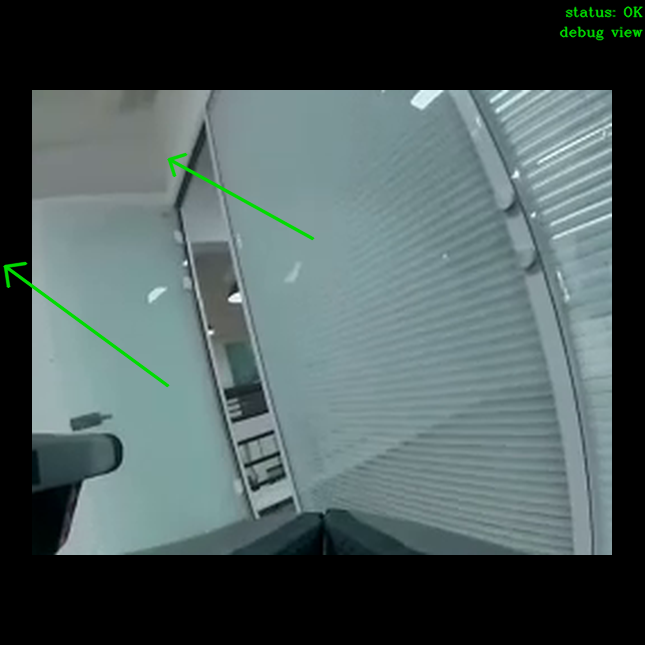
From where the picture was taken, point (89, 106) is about 2.27m away.
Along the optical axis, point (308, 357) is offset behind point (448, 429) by 0.42m.
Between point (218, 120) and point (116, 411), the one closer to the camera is point (218, 120).
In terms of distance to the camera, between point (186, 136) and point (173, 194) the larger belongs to point (173, 194).
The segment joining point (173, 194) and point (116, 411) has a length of 1.52m.
